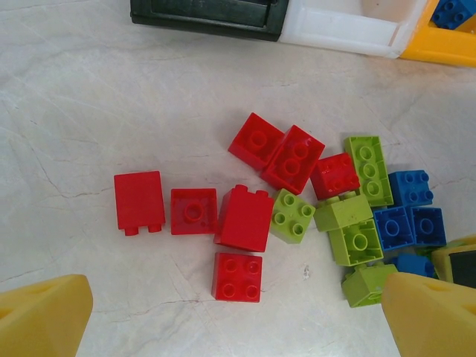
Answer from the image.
> Which way, right or left, would I slide the gripper in a photo edit to move it toward the blue brick near <410, 190>?
(A) left
(B) right
(B) right
> If a perception system reported the lime green brick near <354, 243>'s side relative to the gripper in the camera view without error, which side would it report, right or left?
(A) left
(B) right
(B) right
> Turn this photo upside down. Is the lime green brick near <354, 243> then to the left or right of the gripper?
(A) left
(B) right
(A) left
